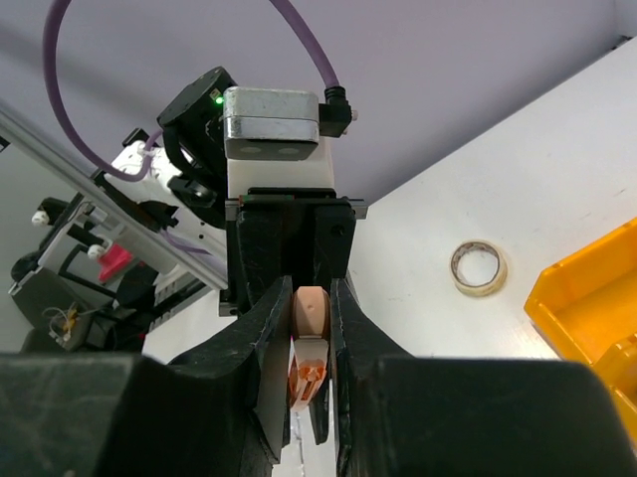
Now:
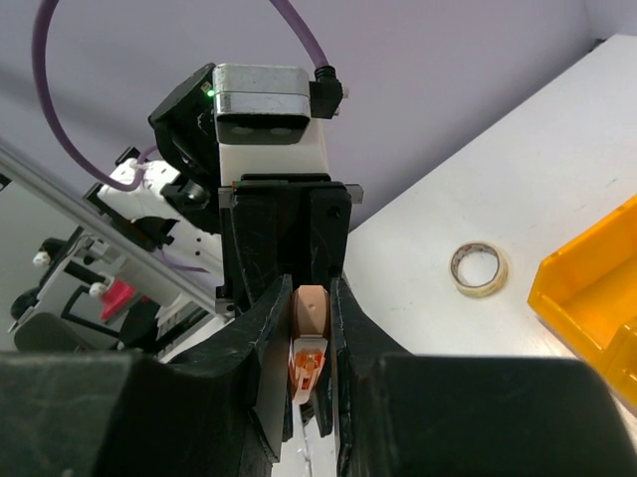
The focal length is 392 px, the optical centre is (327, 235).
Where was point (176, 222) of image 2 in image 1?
[181, 208]
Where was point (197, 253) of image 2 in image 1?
[201, 237]
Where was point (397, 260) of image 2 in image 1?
[398, 251]
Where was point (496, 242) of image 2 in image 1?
[497, 243]
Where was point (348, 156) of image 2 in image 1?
[356, 140]
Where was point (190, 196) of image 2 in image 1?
[197, 193]
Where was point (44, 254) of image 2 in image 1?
[42, 214]
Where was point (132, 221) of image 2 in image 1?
[138, 202]
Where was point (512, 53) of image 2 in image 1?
[532, 45]
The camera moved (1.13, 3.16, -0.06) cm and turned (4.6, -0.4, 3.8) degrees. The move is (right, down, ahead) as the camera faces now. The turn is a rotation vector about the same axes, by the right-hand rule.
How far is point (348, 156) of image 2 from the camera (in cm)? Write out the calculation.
Match in image 1: (356, 140)
Lens distortion: small
Corrected for the turn = (356, 140) rotated by (-4.6, 0.4, -3.8) degrees = (353, 171)
Parallax in y = 171 - 156 = 15 px
Pixels from centre = 171 - 235 = -64 px
Depth = (focal length * move down - pixels from centre * move ahead) / parallax = (392 * 3.16 - (-64) * (-0.06)) / 15 = (1238.72 - 3.84) / 15 = 1234.88 / 15 = 82.3 cm
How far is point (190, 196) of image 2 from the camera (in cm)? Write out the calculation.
Match in image 1: (197, 193)
Lens distortion: small
Corrected for the turn = (197, 193) rotated by (-4.6, 0.4, -3.8) degrees = (199, 233)
Parallax in y = 233 - 196 = 37 px
Pixels from centre = 233 - 235 = -2 px
Depth = (focal length * move down - pixels from centre * move ahead) / parallax = (392 * 3.16 - (-2) * (-0.06)) / 37 = (1238.72 - 0.12) / 37 = 1238.6 / 37 = 33.5 cm
